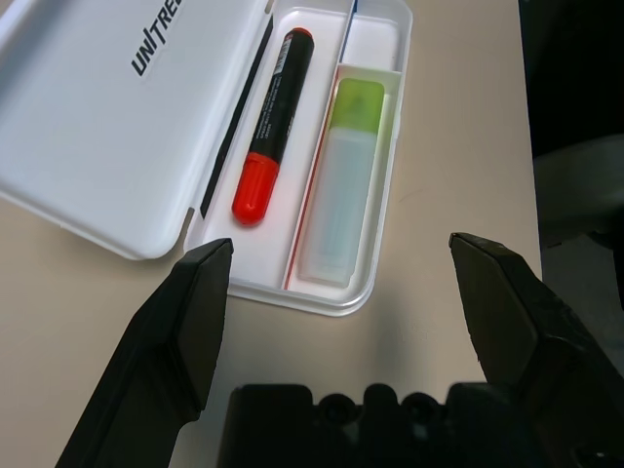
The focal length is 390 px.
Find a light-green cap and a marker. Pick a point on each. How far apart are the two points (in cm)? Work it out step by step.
Light-green cap: at (358, 106), depth ≈ 20.2 cm
Marker: at (265, 155), depth ≈ 18.7 cm
Difference in the image plane ≈ 5.5 cm
Depth difference = 20.2 - 18.7 = 1.5 cm
Total distance = √(difference in the image plane² + depth difference²) = √(5.5² + 1.5²) = 5.7 cm
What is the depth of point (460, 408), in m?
0.061
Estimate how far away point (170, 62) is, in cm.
17.3
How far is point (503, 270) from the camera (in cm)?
9.2
